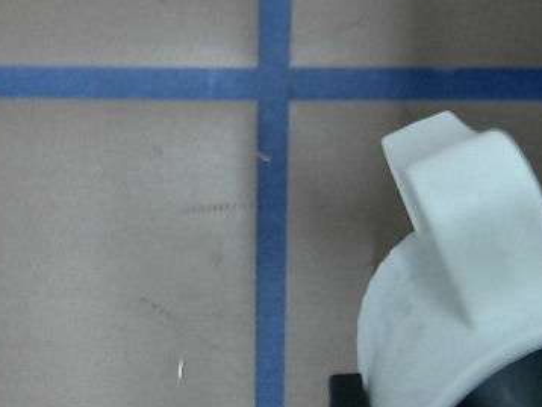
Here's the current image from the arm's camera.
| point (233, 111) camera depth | 225 mm |
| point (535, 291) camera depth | 135 mm |
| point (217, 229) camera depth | 234 mm |
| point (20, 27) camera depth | 225 mm |
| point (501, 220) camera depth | 133 mm |
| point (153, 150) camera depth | 230 mm |
